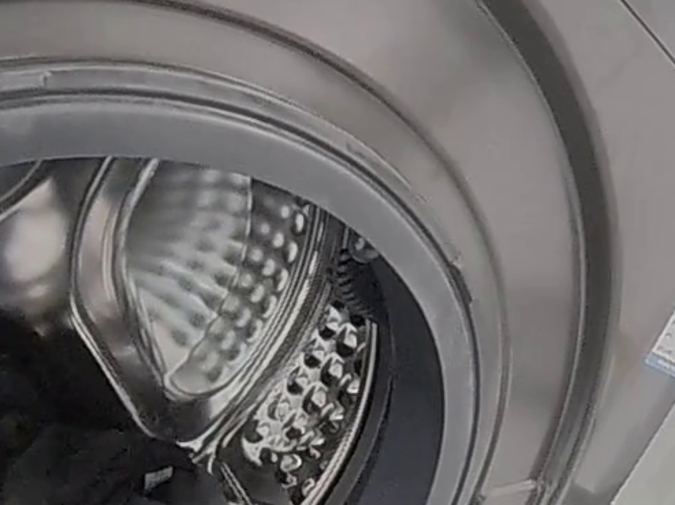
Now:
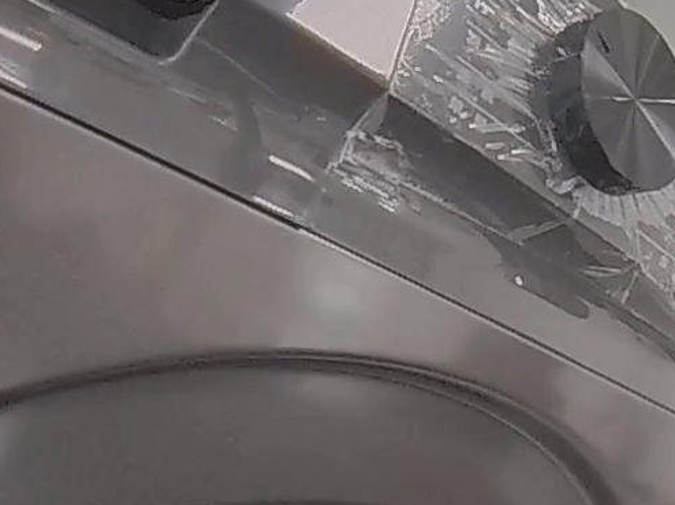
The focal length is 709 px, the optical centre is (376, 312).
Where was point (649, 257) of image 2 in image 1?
out of view
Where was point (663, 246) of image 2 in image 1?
out of view
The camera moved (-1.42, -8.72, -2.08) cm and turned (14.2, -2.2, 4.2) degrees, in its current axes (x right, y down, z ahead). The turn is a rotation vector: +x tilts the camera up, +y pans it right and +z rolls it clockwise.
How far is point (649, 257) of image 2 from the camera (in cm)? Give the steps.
Match in image 1: out of view, so can't triangulate
Depth by eye ≈ 23.4 cm
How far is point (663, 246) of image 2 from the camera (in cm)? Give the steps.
Match in image 1: out of view, so can't triangulate
Depth by eye ≈ 23.9 cm
